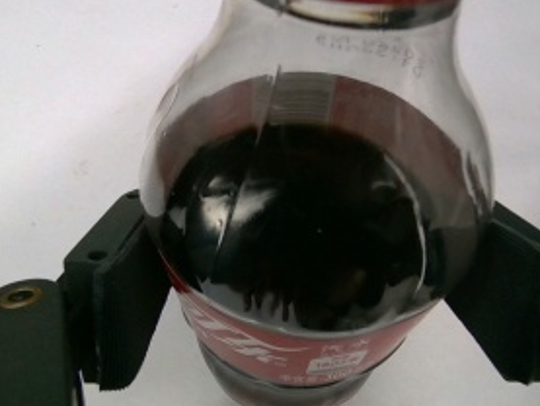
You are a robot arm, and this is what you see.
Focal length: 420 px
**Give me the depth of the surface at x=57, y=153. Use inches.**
9.7

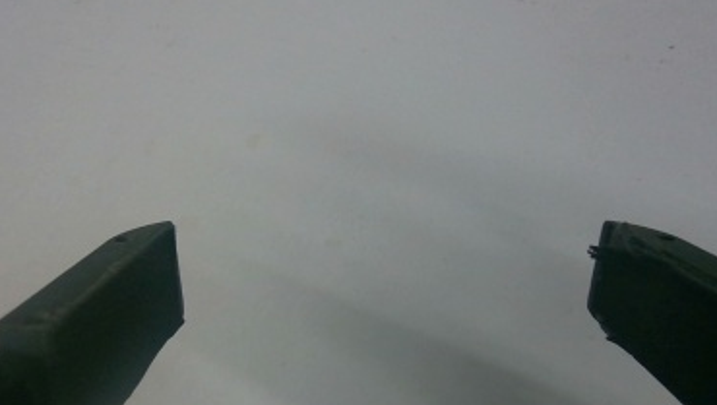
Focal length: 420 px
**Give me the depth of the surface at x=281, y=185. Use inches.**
6.6

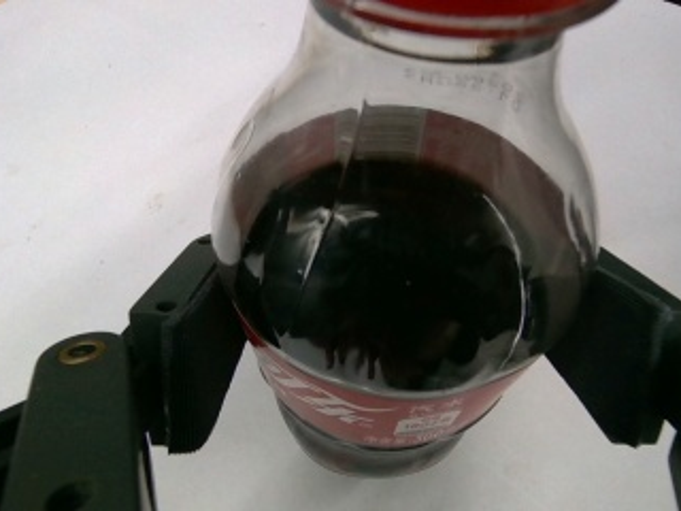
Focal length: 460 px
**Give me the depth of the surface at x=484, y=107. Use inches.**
2.4

